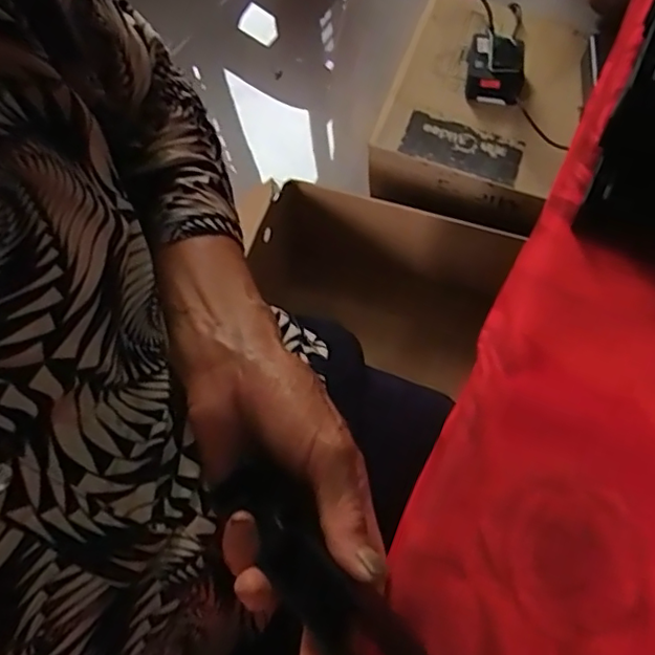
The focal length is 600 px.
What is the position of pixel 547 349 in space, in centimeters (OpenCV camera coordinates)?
(13.0, 1.2, 34.2)

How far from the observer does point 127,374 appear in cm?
30.9

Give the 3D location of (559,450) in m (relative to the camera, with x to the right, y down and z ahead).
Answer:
(0.125, 0.065, 0.315)

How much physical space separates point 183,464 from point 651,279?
0.939 ft

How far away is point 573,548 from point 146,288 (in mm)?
251

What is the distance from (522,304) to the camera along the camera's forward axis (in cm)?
36.6

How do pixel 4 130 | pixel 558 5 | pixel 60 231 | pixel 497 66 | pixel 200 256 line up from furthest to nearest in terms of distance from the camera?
pixel 558 5 → pixel 497 66 → pixel 200 256 → pixel 60 231 → pixel 4 130

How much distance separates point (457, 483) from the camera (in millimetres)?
317

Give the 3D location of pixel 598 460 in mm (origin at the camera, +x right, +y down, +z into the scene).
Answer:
(146, 70, 311)

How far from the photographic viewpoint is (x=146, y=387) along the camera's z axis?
0.308 m

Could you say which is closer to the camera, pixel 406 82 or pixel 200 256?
pixel 200 256

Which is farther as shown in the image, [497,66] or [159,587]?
[497,66]

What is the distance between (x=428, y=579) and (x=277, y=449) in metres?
0.102

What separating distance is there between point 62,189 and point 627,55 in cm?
40.1

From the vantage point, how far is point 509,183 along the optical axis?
2.411 feet

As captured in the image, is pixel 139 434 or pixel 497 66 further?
pixel 497 66

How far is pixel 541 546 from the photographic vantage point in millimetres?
300

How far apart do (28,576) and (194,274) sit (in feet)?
0.488

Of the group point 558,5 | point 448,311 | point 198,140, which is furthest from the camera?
point 558,5

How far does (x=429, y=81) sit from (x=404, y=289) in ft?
0.973

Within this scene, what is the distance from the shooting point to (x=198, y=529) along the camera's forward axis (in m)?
0.307

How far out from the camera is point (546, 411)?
324 mm

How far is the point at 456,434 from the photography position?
12.94 inches
